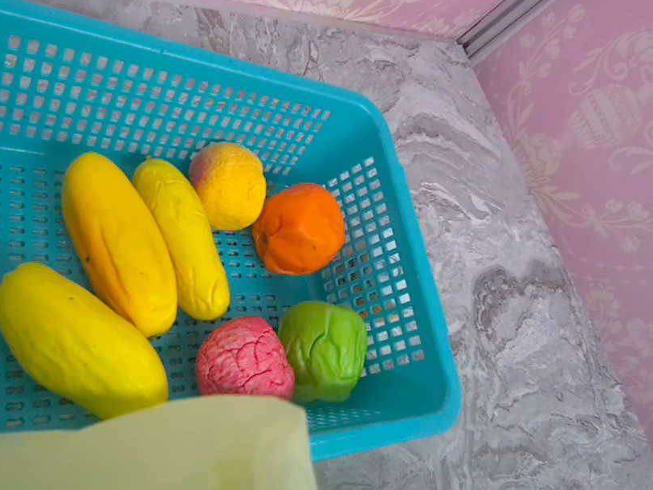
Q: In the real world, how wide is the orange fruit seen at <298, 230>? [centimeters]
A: Probably around 7.5 cm.
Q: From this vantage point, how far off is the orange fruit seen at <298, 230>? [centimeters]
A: Somewhere near 42.8 cm.
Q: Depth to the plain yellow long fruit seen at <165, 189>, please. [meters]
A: 0.398 m or so.
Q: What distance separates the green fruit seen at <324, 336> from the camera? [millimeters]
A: I'd say 401 mm.
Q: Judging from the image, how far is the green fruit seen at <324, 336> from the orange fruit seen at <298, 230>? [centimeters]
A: Roughly 8.0 cm in a straight line.
